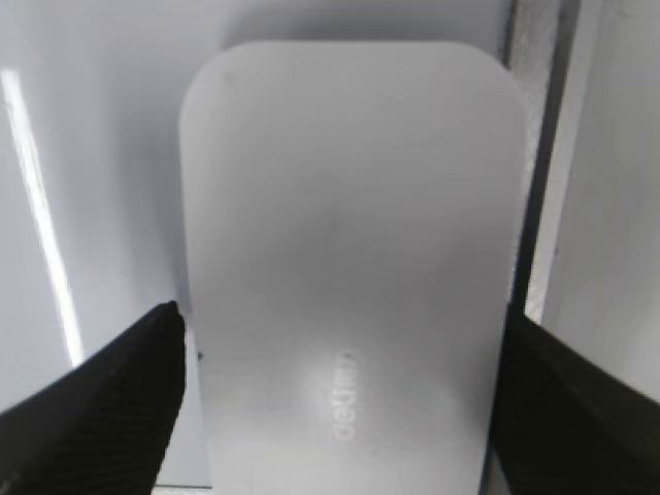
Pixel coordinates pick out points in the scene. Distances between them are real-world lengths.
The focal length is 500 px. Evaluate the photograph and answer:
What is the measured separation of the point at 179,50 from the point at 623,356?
145mm

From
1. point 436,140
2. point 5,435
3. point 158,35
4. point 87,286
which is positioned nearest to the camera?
point 5,435

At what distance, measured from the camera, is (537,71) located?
10.8 centimetres

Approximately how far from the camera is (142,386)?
0.316 ft

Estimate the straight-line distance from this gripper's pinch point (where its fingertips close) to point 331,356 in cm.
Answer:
1.5

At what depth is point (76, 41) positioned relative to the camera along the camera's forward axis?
0.380ft

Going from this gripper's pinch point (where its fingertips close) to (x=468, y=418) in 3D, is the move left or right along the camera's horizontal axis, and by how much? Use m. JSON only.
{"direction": "right", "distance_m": 0.031}

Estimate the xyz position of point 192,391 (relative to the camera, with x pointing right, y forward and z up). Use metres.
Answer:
(-0.041, 0.148, -0.047)

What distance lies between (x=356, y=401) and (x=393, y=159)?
0.053 m

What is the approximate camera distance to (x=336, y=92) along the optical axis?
8.9 cm

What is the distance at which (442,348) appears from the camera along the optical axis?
10.5 cm

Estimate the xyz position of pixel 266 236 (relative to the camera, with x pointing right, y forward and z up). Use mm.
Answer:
(-13, 98, -2)

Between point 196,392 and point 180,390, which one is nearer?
point 180,390

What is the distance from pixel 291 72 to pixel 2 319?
0.118 metres

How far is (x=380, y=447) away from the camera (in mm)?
114

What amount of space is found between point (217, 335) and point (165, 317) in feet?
0.040

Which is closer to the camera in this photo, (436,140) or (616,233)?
(436,140)

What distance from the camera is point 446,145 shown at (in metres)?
0.092

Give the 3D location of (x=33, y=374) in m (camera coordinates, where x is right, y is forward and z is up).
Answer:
(-0.090, 0.154, -0.044)

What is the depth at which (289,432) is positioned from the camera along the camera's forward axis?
0.114 metres

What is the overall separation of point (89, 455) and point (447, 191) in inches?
2.88

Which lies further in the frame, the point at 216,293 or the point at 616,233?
the point at 616,233

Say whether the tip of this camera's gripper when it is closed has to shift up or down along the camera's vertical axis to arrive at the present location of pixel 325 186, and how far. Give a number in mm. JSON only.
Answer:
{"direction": "up", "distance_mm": 33}

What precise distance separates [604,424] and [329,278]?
0.051 m

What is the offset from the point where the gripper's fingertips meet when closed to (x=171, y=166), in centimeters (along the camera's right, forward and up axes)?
(-3.9, 0.5, 4.1)

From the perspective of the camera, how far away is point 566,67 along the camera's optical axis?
10.7cm

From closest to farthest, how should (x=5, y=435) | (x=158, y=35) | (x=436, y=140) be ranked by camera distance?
(x=5, y=435)
(x=436, y=140)
(x=158, y=35)
